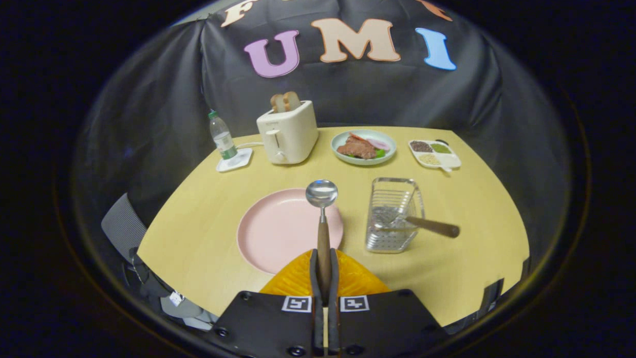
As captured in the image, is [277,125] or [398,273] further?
[277,125]

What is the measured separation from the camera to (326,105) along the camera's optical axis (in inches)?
28.28

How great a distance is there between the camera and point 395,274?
0.702ft

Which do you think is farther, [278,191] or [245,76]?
[245,76]

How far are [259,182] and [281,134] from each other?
0.17 m

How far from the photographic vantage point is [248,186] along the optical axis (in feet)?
1.51

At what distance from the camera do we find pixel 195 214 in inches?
15.09

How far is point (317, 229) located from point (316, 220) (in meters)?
0.03

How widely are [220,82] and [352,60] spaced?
2.300ft

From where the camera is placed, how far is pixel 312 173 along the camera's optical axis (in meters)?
0.47

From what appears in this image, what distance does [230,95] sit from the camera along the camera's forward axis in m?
0.72

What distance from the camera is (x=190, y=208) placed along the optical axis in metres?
0.40

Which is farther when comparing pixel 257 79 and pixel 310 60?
pixel 257 79

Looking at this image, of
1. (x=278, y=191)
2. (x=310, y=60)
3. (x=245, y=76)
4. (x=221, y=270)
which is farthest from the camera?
(x=245, y=76)

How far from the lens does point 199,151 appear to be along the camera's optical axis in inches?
33.64

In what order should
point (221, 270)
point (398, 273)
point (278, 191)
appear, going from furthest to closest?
point (278, 191), point (221, 270), point (398, 273)

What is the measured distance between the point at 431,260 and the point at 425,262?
1.4 centimetres

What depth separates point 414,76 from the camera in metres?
0.52

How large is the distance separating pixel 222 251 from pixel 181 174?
0.84 metres

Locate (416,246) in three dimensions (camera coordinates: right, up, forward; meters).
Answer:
(0.182, -0.143, 0.248)

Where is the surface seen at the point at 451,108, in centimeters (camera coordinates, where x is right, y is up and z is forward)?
(64.2, 40.6, 55.1)

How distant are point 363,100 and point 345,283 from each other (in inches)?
30.86

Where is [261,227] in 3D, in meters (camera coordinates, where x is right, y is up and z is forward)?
(-0.120, -0.117, 0.329)
